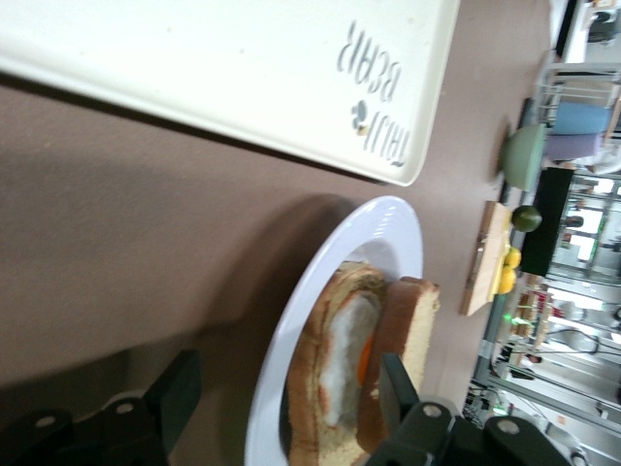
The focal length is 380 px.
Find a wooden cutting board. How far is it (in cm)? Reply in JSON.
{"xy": [481, 282], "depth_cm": 78.8}
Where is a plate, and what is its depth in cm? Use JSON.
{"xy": [380, 235], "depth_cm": 24.8}
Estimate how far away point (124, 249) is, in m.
0.14
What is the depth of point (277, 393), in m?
0.18
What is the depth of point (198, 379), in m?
0.15
